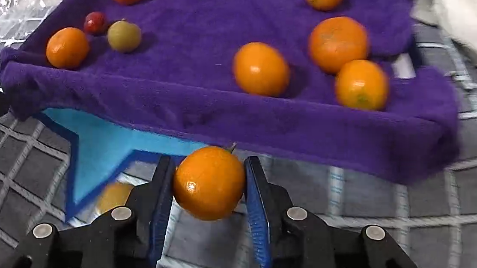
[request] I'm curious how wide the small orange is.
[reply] about 29 mm
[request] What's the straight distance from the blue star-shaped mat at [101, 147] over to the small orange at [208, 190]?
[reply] about 98 mm
